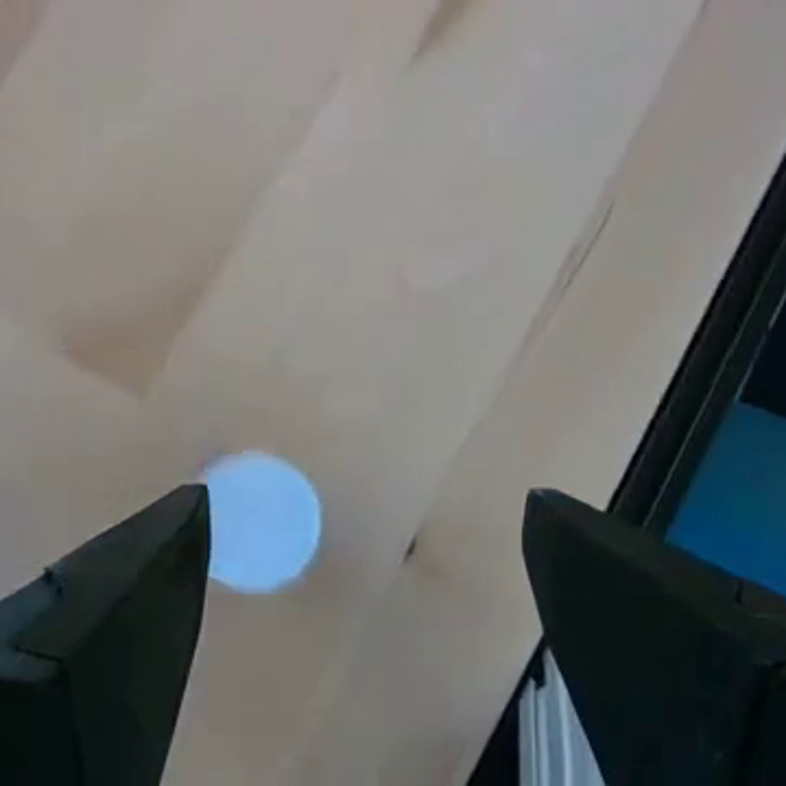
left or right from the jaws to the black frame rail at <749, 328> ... right
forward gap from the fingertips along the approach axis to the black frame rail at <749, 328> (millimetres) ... 128
